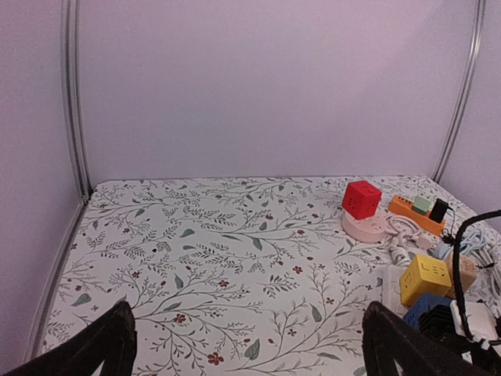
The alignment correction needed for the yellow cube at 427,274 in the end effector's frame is 257 mm to the right and 162 mm down.
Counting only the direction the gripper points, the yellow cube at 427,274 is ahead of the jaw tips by 167 mm.
